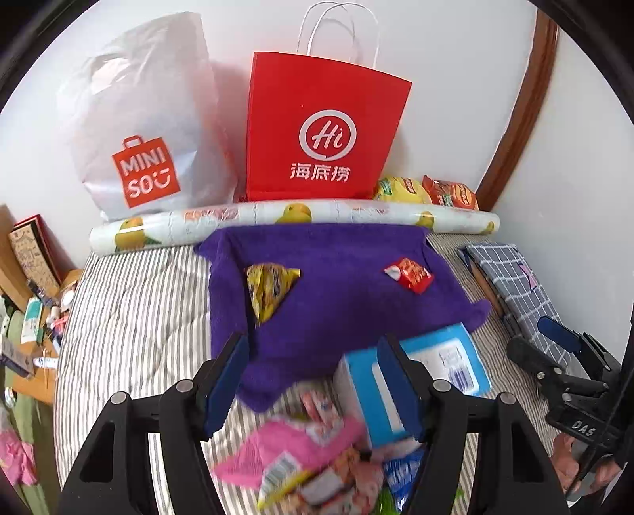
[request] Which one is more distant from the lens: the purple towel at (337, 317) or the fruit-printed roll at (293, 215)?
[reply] fruit-printed roll
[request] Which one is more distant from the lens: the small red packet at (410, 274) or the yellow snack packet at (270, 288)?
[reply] small red packet
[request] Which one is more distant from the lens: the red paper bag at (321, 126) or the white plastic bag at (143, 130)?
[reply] red paper bag
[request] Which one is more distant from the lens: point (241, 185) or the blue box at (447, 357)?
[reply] point (241, 185)
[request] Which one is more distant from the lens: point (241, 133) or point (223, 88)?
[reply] point (241, 133)
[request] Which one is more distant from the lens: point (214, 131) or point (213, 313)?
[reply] point (214, 131)
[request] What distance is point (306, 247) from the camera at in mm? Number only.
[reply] 358
